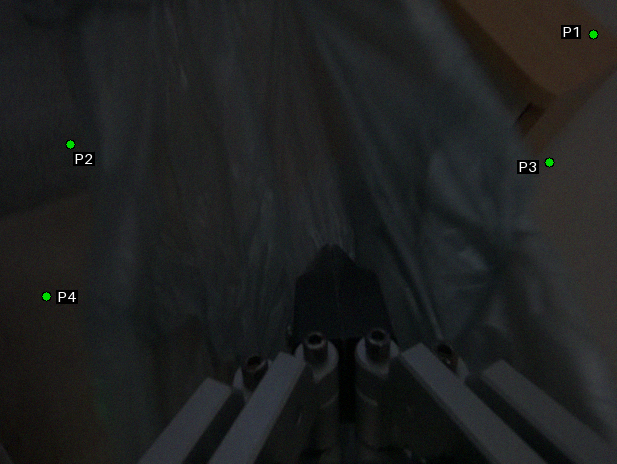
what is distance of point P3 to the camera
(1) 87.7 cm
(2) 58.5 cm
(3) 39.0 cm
(2)
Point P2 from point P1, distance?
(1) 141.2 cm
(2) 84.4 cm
(2)
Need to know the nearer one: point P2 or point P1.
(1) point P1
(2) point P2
(1)
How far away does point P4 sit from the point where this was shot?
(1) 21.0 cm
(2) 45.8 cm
(2)
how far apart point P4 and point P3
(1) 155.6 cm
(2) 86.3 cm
(2)
